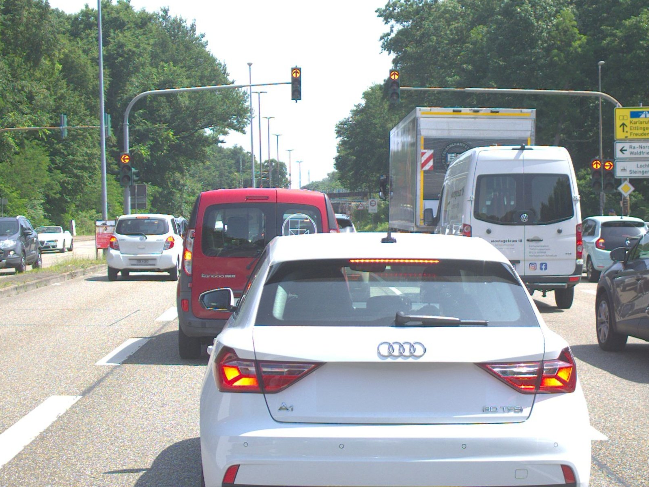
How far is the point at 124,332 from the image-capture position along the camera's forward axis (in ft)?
57.9

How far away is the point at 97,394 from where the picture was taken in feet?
38.2

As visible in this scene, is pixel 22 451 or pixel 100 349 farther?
pixel 100 349

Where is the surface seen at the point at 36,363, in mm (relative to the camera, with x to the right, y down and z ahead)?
(-2909, 1202, 14028)

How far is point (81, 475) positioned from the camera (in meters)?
8.04

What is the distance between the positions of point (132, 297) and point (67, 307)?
2.39 meters

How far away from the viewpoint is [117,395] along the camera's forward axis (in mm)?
11572

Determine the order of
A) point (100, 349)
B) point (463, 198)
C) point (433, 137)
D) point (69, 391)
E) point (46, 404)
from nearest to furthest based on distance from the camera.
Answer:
1. point (46, 404)
2. point (69, 391)
3. point (100, 349)
4. point (463, 198)
5. point (433, 137)

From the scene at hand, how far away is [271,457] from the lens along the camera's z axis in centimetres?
569

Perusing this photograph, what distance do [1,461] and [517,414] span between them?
3934 mm

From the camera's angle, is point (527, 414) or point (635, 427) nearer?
point (527, 414)

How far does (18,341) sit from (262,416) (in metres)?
11.2

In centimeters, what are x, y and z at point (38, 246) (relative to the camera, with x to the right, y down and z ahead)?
(-800, 9, 3889)

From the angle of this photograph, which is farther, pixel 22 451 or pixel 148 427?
pixel 148 427

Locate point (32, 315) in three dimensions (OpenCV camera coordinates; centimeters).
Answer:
(-433, 105, 2062)

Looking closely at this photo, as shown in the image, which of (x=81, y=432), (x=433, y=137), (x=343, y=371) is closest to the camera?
(x=343, y=371)

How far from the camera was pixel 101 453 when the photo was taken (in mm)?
8811

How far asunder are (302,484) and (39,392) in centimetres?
649

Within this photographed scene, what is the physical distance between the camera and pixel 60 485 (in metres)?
7.86

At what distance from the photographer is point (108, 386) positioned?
12.1m

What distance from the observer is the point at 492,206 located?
890 inches

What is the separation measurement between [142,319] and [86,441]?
10907 millimetres

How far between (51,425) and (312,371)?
15.5ft
